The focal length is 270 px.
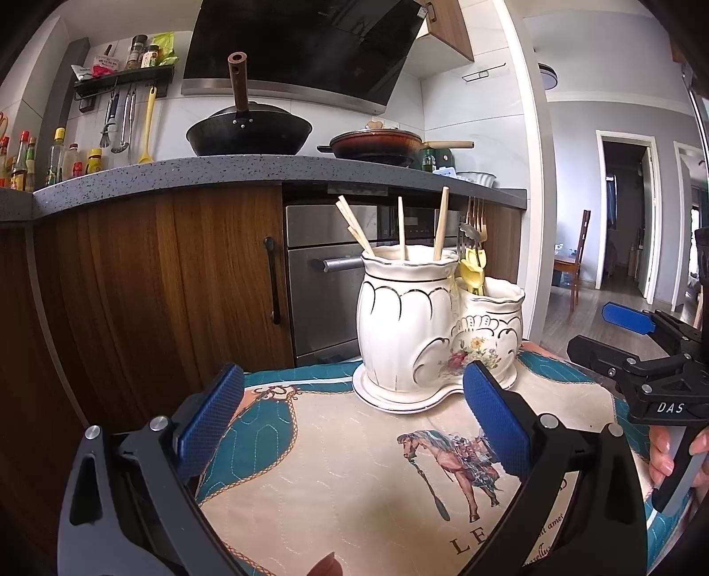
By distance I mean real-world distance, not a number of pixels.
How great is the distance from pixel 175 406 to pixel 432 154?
1.254 meters

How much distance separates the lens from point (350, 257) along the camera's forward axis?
0.491m

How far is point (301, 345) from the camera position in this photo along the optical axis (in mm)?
515

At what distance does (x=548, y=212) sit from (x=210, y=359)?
1.308m

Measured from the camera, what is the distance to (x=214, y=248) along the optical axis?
0.385m

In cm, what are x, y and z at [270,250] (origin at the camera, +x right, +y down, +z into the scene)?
(-12.9, -6.5, 42.4)

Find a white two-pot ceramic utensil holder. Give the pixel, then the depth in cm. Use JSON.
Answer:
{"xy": [416, 328], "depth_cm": 20.0}

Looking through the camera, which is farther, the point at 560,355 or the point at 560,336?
the point at 560,336

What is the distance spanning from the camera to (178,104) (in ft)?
2.142

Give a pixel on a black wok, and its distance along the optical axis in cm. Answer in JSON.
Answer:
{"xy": [248, 132], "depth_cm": 52.0}

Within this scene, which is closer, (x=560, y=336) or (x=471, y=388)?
(x=471, y=388)

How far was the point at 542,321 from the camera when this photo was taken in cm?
113.2

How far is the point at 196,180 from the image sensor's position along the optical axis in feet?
1.056

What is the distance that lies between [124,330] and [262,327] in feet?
0.813

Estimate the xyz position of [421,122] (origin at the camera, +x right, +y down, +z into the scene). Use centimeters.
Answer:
(39.4, -93.5, 127.8)

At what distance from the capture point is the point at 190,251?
0.364m

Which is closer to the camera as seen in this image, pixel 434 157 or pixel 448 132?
pixel 434 157

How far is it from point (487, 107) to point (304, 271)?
1197mm

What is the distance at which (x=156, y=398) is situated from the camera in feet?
1.186
